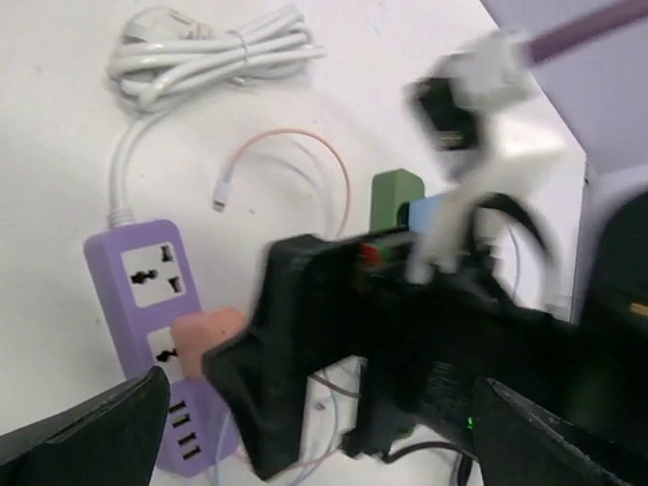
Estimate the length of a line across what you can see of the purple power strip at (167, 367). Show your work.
Physical span ≈ 15.7 cm
Endpoints: (127, 226), (198, 472)
Span in pixels = √((198 − 127)² + (472 − 226)²) = 256 px
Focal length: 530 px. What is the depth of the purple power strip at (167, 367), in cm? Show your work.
Depth = focal length × physical span / span in pixels = 530 × 15.7 / 256 = 32.5 cm
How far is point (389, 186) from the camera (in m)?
0.488
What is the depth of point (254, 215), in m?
0.405
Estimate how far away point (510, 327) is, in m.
0.173
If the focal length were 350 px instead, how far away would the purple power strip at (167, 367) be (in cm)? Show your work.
Depth = focal length × physical span / span in pixels = 350 × 15.7 / 256 = 21.5 cm
